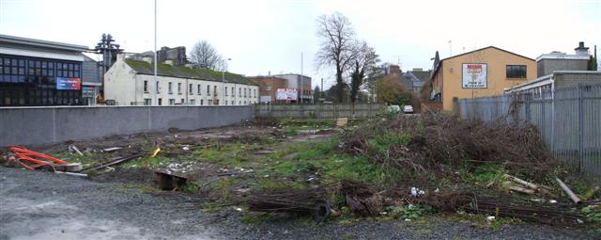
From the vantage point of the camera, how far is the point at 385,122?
52.6ft

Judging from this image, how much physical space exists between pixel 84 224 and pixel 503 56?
1856 inches

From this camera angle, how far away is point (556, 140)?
35.2 feet

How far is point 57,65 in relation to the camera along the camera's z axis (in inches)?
1939

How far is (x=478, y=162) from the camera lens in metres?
10.5

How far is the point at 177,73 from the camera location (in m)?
61.8

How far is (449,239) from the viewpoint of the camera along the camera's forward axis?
5.76m

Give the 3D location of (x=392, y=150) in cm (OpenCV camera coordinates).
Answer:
(207, 68, 1072)

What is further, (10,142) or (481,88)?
(481,88)

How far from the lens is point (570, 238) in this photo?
5.74 m

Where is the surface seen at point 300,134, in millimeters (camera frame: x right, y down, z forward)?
(27, 823, 27719)

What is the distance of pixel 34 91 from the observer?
46156 millimetres

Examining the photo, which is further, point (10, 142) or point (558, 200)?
point (10, 142)

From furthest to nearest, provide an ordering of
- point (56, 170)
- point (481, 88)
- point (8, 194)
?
point (481, 88), point (56, 170), point (8, 194)

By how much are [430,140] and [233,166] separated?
542cm

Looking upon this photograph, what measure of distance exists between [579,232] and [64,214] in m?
7.27

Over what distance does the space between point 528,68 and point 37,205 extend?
158 ft

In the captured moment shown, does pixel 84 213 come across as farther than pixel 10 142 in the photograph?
No

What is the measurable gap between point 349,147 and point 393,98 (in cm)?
5493

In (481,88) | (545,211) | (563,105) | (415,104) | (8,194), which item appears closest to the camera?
(545,211)

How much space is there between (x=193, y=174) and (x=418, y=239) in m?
7.11

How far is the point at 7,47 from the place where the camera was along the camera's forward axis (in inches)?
1727

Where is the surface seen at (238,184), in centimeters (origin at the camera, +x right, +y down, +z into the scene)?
(-131, 138, 1007)
